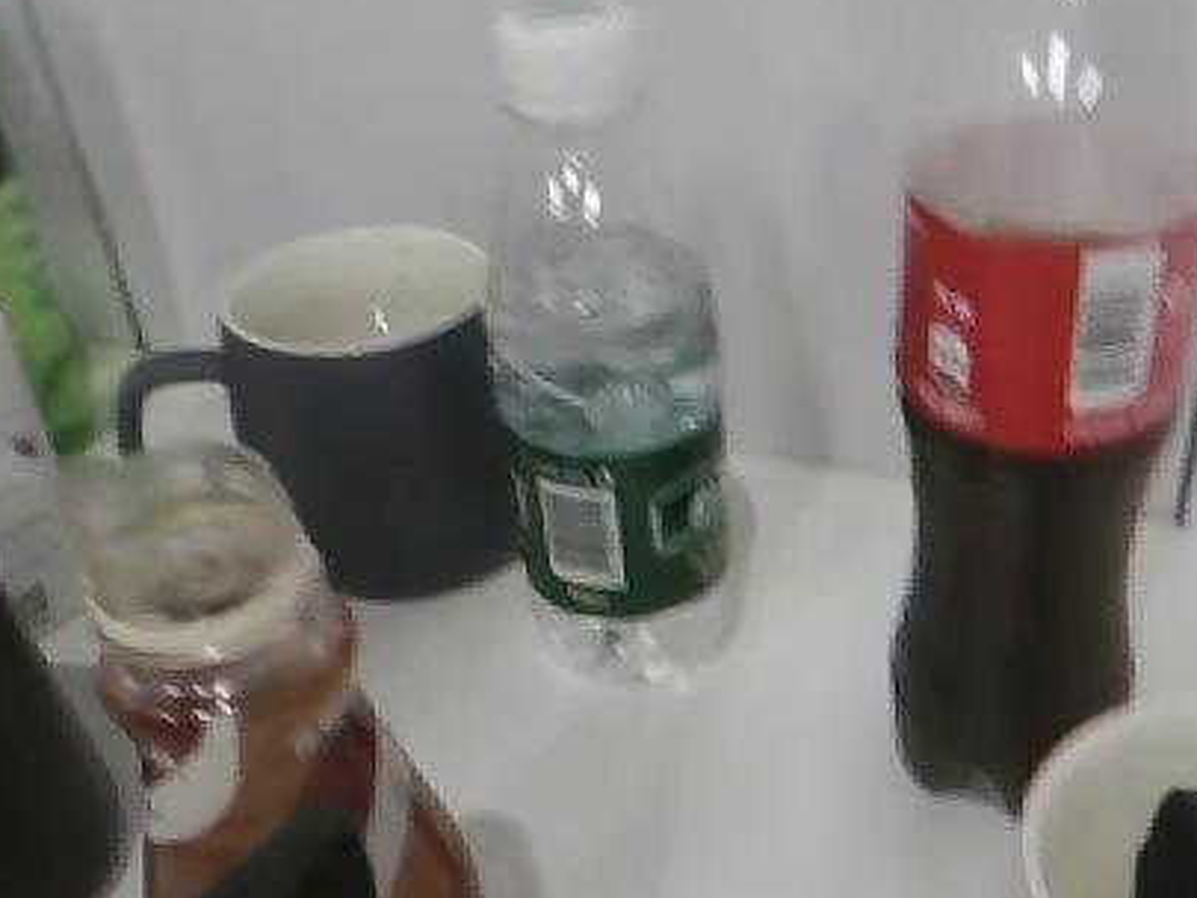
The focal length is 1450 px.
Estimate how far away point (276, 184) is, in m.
0.490
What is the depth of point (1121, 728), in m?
0.258
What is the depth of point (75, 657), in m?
0.412
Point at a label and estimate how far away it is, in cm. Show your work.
Position in the image: (1041, 344)
Edge pixels: (903, 322), (1192, 340)
Apparent size = √((1192 - 903)² + (340 - 322)²) = 290 px
True size ≈ 5.6 cm
Distance from the camera = focal length × true size / apparent size = 1450 × 5.6 / 290 = 28.0 cm
